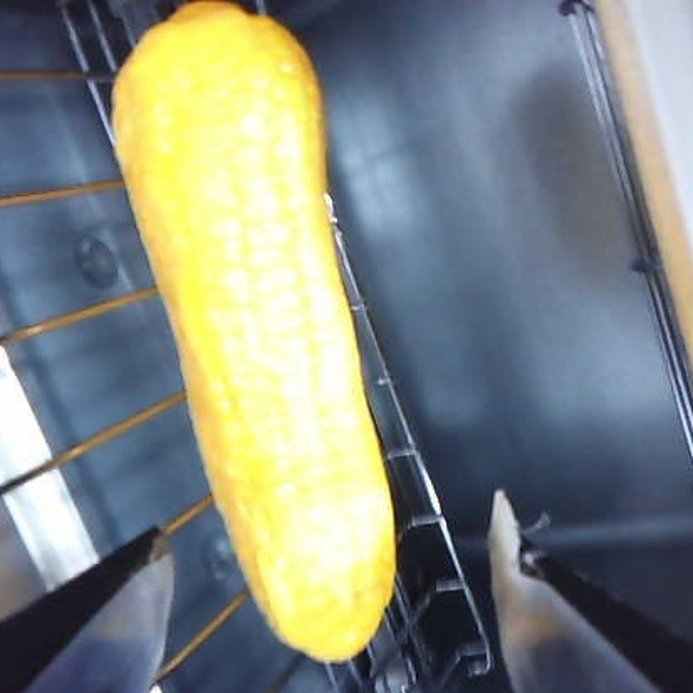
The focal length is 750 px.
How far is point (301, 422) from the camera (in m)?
0.13
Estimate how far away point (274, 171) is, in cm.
12.3
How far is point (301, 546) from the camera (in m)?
0.14
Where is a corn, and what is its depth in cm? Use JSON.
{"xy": [217, 96], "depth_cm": 11.9}
